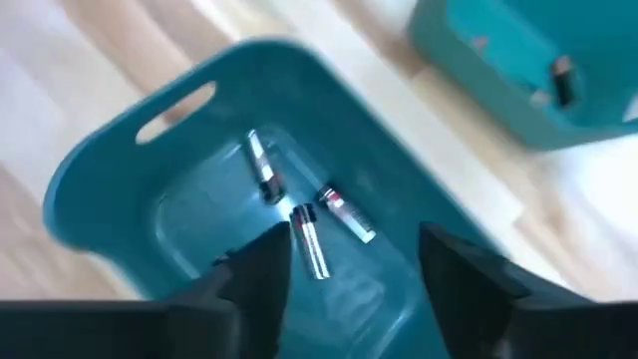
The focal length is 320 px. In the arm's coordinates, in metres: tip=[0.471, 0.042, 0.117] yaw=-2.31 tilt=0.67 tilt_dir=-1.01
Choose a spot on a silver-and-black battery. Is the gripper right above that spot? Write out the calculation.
Silver-and-black battery: pixel (304, 217)
Going straight down, the gripper lands at: (302, 256)
Error right in the image ~ 0.001 m
Error up in the image ~ 0.026 m
Image right, in the arm's axes = (cos(yaw), sin(yaw)) = (cos(-2.31), sin(-2.31)) = (-0.674, -0.739)
Image up, in the arm's axes = (-sin(yaw), cos(yaw)) = (0.739, -0.674)
Move = error right * image right + error up * image up = 0.001 * (-0.674, -0.739) + 0.026 * (0.739, -0.674) = (0.019, -0.018) m
Target = tip + move = (0.471, 0.042) + (0.019, -0.018) = (0.490, 0.024) m
Distance to move = sqrt(0.019**2 + (-0.018)**2) = 0.026 m
Lined up (within 0.02 m)? 0.026 >= 0.02, so no
